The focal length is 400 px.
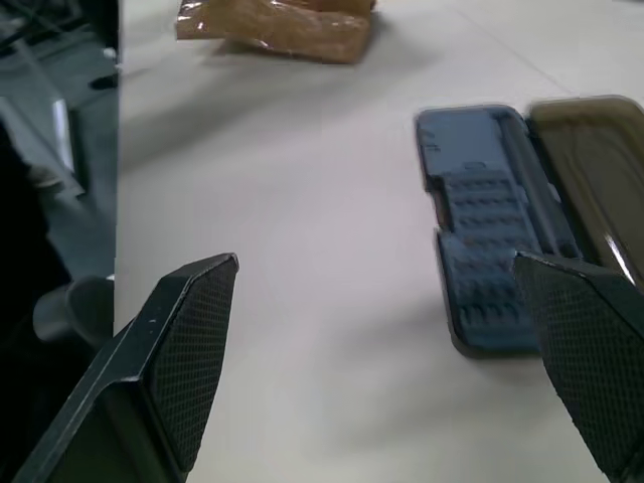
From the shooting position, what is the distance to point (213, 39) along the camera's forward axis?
1.378ft

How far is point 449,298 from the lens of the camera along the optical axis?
20.7 cm

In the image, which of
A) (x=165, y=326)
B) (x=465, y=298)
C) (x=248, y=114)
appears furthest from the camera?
(x=248, y=114)

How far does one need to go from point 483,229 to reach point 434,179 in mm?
52

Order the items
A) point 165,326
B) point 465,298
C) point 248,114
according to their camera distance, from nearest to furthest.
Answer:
point 165,326 < point 465,298 < point 248,114

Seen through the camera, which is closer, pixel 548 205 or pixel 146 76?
pixel 548 205

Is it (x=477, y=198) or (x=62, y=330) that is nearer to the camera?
(x=477, y=198)

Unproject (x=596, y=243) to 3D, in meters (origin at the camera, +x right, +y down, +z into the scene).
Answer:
(0.157, 0.001, 0.221)

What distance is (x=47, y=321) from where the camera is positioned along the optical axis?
14.24 inches

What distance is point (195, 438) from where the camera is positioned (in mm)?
72

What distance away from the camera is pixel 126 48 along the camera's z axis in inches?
18.00

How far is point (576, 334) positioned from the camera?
0.251 feet

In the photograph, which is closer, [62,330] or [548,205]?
[548,205]

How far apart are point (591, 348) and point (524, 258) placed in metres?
0.03

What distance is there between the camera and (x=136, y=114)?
369 millimetres

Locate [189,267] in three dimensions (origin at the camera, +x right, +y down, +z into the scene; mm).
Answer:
(-28, 6, 88)

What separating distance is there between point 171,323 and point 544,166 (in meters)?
0.27

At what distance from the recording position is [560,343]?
82mm

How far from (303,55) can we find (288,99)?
74 mm

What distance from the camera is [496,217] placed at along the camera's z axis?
0.23 metres

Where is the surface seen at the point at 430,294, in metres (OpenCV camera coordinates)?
(0.061, 0.029, 0.215)

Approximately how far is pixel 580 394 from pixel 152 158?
0.33m
